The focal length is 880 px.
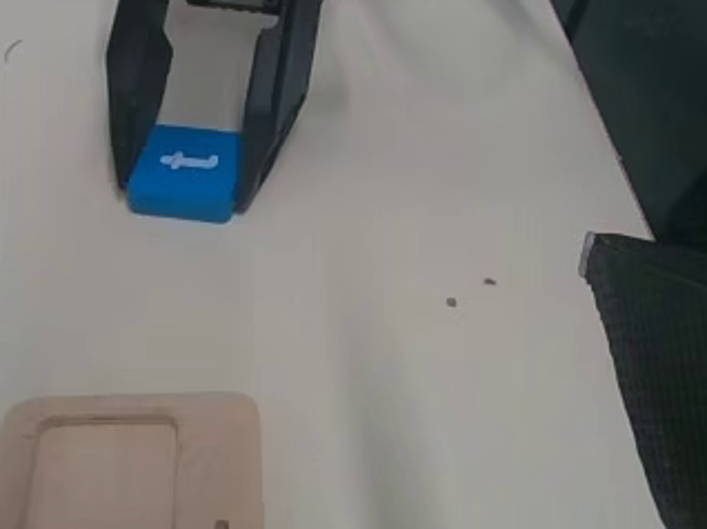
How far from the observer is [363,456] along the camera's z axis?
203 mm

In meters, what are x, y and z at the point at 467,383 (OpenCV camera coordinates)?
(0.026, 0.028, 0.217)

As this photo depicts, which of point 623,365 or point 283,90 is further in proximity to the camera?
point 283,90

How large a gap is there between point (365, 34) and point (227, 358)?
148 millimetres

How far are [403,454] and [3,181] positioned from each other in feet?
0.48

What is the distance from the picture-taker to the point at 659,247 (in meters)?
0.10

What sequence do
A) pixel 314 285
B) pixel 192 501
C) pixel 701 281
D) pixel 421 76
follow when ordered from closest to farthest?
pixel 701 281 → pixel 192 501 → pixel 314 285 → pixel 421 76

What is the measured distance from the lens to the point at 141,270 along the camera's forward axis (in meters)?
0.24

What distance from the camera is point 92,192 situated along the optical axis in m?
0.26

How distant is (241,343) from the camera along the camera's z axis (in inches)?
8.74

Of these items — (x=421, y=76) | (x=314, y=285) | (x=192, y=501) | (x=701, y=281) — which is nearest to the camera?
(x=701, y=281)

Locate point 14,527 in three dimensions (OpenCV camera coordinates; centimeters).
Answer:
(-7.2, 5.7, 18.3)

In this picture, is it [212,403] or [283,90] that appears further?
[283,90]

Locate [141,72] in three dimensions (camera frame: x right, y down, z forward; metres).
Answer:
(-0.064, -0.057, 0.253)

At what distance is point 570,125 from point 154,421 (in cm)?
16.0

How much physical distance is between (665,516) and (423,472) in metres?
0.11

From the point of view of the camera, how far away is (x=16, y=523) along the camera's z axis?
0.602 feet

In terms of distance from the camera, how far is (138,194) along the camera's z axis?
247mm

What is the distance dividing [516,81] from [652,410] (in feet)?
0.71

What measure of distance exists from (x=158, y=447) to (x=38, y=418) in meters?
0.03

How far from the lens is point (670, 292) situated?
9.2 cm

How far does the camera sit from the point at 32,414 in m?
0.20
